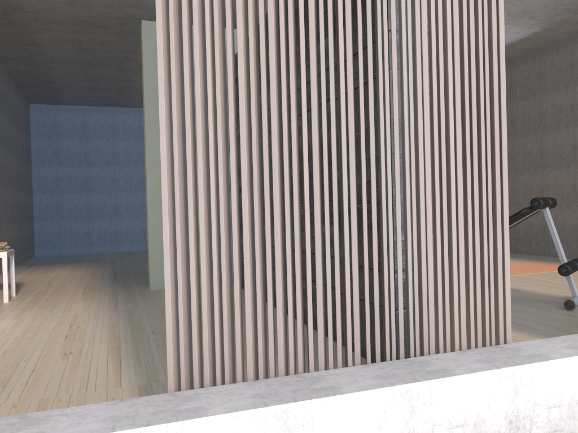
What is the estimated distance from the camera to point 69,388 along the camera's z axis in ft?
6.79

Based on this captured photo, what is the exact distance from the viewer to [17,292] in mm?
4774

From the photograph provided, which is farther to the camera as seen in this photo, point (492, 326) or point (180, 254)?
point (492, 326)

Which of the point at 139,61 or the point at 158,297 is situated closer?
the point at 158,297

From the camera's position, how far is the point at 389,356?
4.87 feet

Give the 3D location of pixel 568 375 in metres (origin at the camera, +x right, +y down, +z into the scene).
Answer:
(0.81, 0.46, 1.45)

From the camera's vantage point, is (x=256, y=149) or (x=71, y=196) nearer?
(x=256, y=149)

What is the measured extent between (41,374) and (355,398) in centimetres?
167

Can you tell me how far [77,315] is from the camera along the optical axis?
358 cm

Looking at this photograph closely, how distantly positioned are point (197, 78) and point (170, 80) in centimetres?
7

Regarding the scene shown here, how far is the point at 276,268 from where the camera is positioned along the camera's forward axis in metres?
1.37

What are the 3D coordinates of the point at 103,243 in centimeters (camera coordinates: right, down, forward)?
(-352, 51, 947)

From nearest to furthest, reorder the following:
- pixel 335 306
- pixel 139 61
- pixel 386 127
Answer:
pixel 386 127 → pixel 335 306 → pixel 139 61

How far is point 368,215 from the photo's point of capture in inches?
89.6

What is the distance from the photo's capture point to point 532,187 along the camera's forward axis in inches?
267

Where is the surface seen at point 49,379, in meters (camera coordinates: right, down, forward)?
(-1.04, 0.71, 2.19)

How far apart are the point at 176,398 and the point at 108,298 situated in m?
3.32

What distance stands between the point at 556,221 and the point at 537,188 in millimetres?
534

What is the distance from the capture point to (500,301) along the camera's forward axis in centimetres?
162

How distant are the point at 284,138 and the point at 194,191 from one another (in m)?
0.29

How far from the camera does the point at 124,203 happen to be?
9600mm

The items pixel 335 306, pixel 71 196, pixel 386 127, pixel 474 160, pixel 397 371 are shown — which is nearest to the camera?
pixel 397 371

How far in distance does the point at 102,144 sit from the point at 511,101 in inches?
279
